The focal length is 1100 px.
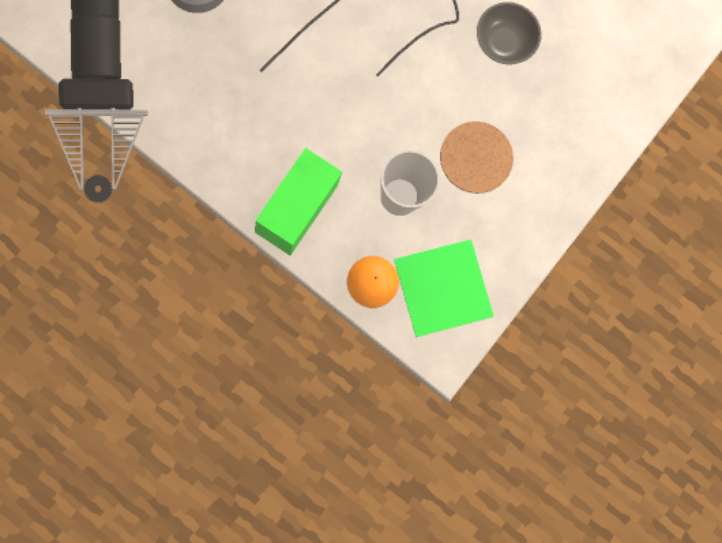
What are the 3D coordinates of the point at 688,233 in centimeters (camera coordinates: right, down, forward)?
(67.8, -7.8, 233.2)

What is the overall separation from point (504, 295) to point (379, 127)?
26.2 cm

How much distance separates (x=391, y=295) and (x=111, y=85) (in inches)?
16.56

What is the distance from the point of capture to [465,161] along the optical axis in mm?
1397

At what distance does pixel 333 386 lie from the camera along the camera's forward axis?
2207mm

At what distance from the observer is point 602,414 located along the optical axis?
2253mm

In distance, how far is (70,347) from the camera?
85.32 inches

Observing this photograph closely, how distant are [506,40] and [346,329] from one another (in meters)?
0.926

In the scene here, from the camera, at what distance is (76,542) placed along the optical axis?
211.0 cm

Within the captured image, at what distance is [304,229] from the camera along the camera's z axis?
1.312m

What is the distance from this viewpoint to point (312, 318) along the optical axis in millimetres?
2225

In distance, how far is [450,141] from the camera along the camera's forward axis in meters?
1.400

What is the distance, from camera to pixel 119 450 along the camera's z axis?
2145 mm

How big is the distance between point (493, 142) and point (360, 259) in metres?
0.237

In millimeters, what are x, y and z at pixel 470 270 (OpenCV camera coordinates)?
(135, -1, 1377)

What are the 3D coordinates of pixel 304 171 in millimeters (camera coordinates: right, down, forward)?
(-67, -119, 1303)

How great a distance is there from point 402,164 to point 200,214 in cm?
97.7
